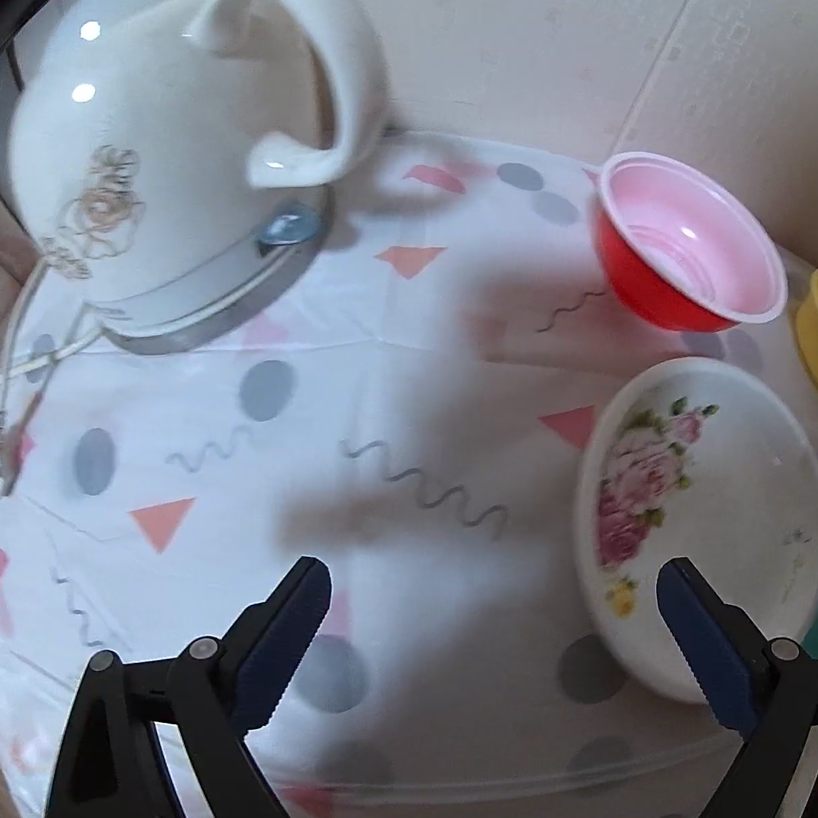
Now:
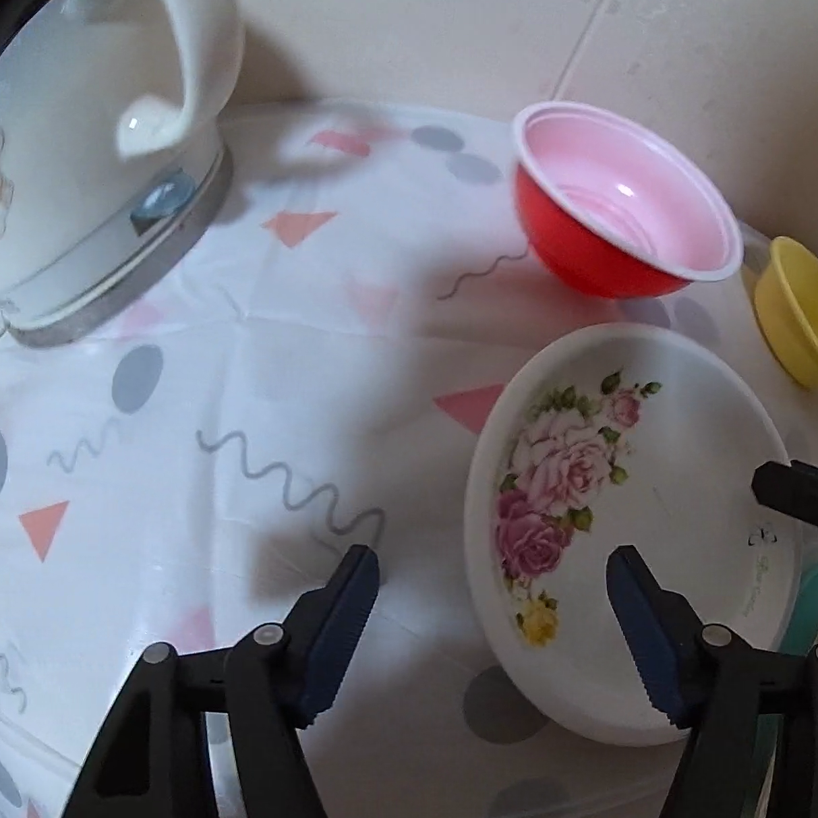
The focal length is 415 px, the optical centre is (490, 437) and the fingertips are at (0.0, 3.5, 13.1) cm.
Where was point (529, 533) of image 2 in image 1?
[617, 527]
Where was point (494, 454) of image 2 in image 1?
[597, 467]
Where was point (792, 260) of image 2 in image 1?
out of view
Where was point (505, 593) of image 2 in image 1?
[600, 575]
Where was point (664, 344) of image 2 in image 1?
[722, 375]
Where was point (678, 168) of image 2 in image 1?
[734, 213]
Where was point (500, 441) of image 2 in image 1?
[601, 456]
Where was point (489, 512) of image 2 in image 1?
[593, 512]
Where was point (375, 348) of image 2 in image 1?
[489, 372]
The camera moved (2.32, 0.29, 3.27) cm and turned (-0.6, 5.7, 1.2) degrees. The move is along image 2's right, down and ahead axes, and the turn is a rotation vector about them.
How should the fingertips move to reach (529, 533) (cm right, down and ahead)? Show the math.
Match in image 1: (617, 527)
Lens distortion: too large to triangulate
Estimated depth ~ 13.3 cm
Right of the camera = (x - centre x) * depth / focal length = (529 - 490) * 13.3 / 415 = 1.2 cm
Down from the camera = (y - centre y) * depth / focal length = (533 - 437) * 13.3 / 415 = 3.1 cm
From the fingertips = (right, down, depth) - fingertips = (1.2, 3.1, 13.3) - (0.0, 3.5, 13.1) = (1.2, -0.4, 0.2) cm
Between the fingers? yes
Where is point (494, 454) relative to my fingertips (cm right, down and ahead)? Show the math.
Match in image 1: (597, 467)
Lens distortion: small
Without the rotation = (597, 467) rotated by (0.6, -5.7, -1.2) degrees = (554, 460)
Disparity in x = 554 - 494 = 60 px
Pixels from centre = 554 - 490 = 64 px
Depth = (focal length * move right - pixels from centre * move ahead) / disparity = (415 * 2.32 - 64 * 3.27) / 60 = (962.8 - 209.28) / 60 = 753.52 / 60 = 12.6 cm
Right of the camera = (x - centre x) * depth / focal length = (494 - 490) * 12.6 / 415 = 0.1 cm
Down from the camera = (y - centre y) * depth / focal length = (454 - 437) * 12.6 / 415 = 0.5 cm
From the fingertips = (right, down, depth) - fingertips = (0.1, 0.5, 12.6) - (0.0, 3.5, 13.1) = (0.1, -3.0, -0.5) cm
Between the fingers? no
